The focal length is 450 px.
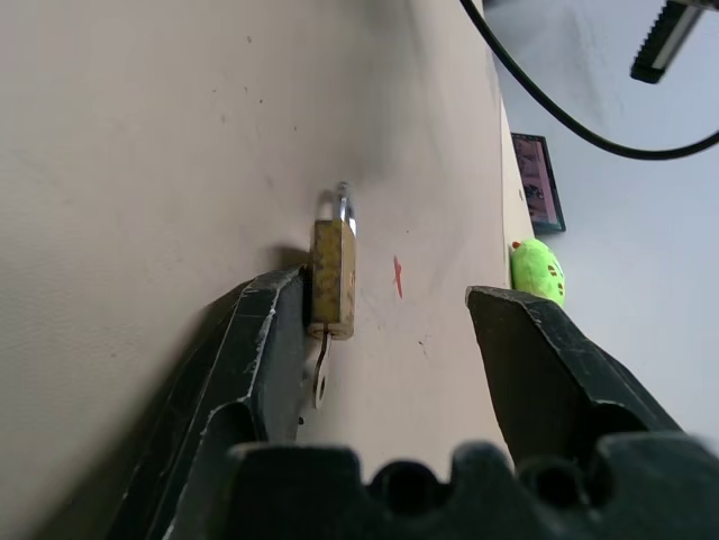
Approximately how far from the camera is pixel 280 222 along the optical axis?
116 mm

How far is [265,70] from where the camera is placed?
0.391ft

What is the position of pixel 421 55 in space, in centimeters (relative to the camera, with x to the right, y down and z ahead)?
(3.7, -12.2, 25.2)

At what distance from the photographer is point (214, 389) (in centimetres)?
6.1

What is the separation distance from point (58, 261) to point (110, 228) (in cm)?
1.0

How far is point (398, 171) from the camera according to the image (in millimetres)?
191

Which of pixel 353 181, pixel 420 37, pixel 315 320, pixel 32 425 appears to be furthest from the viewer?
pixel 420 37

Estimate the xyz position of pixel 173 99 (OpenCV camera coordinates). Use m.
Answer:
(-0.038, -0.035, 0.091)

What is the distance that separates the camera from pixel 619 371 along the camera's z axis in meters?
0.065

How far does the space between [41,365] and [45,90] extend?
44 mm

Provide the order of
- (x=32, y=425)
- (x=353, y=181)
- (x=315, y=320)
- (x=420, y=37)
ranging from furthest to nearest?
(x=420, y=37) → (x=353, y=181) → (x=315, y=320) → (x=32, y=425)

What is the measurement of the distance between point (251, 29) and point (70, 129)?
0.204ft

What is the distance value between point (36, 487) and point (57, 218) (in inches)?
1.55

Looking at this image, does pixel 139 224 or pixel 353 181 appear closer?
pixel 139 224

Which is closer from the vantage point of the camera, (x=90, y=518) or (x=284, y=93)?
(x=90, y=518)

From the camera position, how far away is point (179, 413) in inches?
2.42

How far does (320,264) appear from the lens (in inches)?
4.18

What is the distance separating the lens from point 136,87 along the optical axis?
0.084 metres

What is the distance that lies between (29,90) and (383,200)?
0.122 meters

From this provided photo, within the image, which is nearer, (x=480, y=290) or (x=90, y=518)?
(x=90, y=518)

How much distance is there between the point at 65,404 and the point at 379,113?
153mm

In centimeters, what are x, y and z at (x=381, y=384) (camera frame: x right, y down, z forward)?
(0.8, 3.9, 14.9)

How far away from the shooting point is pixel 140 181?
82 millimetres
